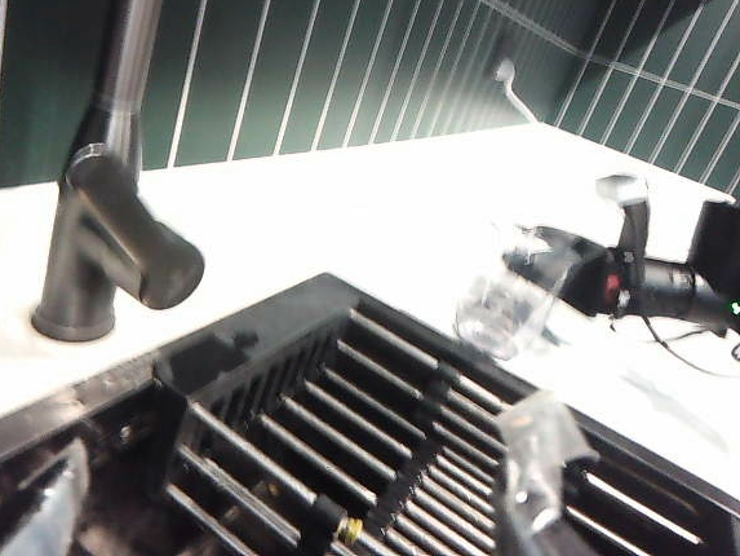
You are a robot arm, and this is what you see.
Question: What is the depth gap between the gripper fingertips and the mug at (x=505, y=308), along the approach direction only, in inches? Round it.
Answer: approx. 14 inches

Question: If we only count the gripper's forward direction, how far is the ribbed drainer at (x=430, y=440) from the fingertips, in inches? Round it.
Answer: approx. 11 inches

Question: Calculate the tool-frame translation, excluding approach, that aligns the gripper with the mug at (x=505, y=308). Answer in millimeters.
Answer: right: 147 millimeters, down: 205 millimeters

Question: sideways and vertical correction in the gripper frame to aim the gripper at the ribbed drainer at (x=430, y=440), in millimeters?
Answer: right: 81 millimeters, down: 285 millimeters

